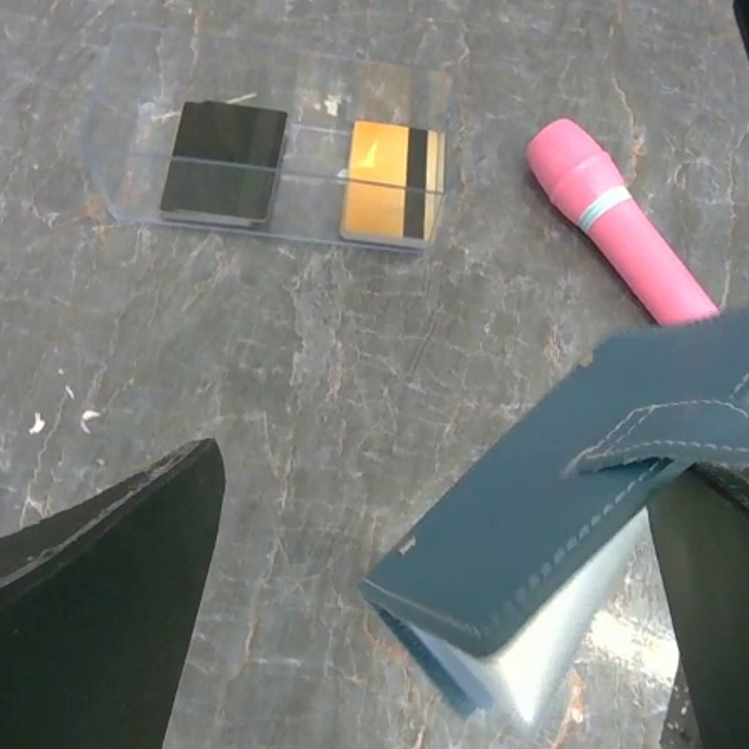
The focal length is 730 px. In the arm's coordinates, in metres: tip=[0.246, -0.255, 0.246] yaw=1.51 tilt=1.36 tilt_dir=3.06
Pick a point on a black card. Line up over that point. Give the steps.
Black card: pixel (220, 180)
Going straight down, the gripper lands at: (382, 621)
Offset right in the image ≈ -0.107 m
Offset up in the image ≈ 0.246 m
Image right, in the arm's axes = (cos(yaw), sin(yaw)) = (cos(1.51), sin(1.51)) = (0.061, 0.998)
Image up, in the arm's axes = (-sin(yaw), cos(yaw)) = (-0.998, 0.061)
Move = offset right × image right + offset up × image up = -0.107 × (0.061, 0.998) + 0.246 × (-0.998, 0.061) = (-0.252, -0.092) m
New position = tip + move = (0.246, -0.255) + (-0.252, -0.092) = (-0.006, -0.347) m
Distance to move = √((-0.252)² + (-0.092)²) = 0.268 m
Lined up before the move (within 0.02 m)? 0.268 ≥ 0.02, so no
